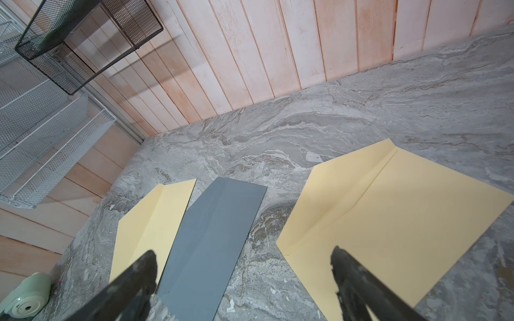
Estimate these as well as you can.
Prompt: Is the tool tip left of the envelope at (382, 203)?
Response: Yes.

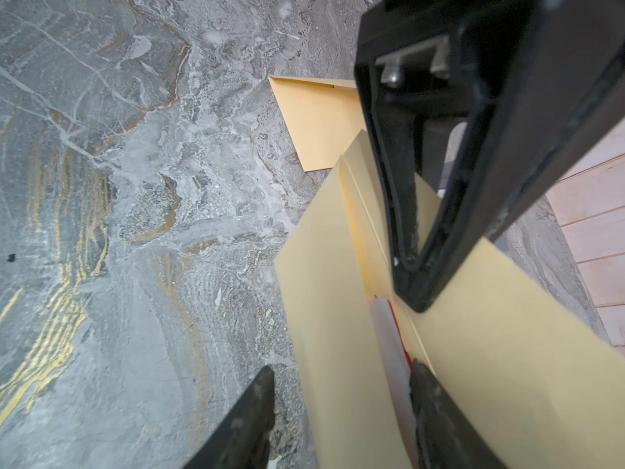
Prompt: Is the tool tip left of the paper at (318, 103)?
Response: No.

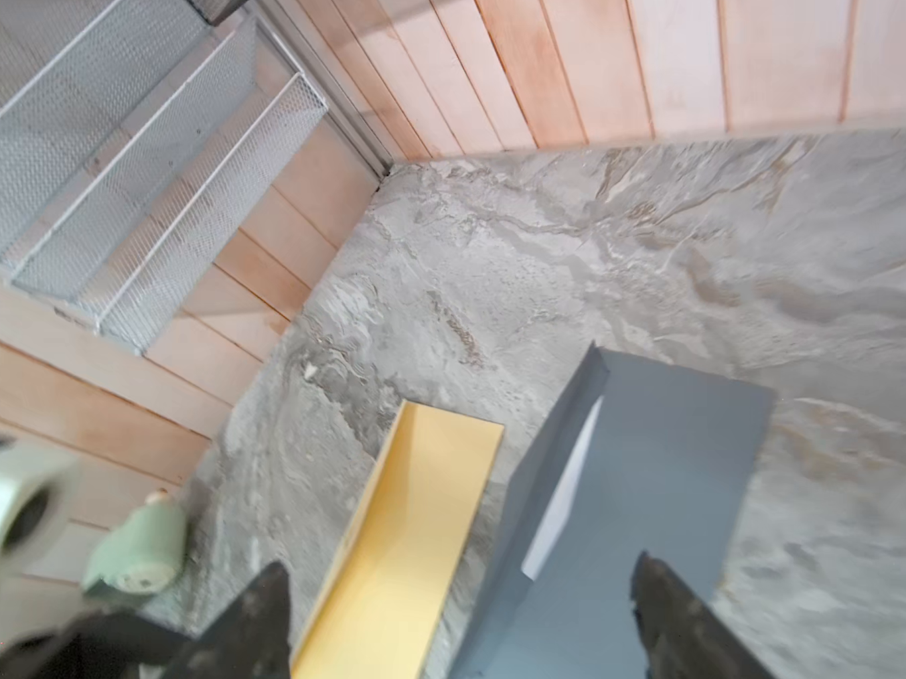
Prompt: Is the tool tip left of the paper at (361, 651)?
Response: No.

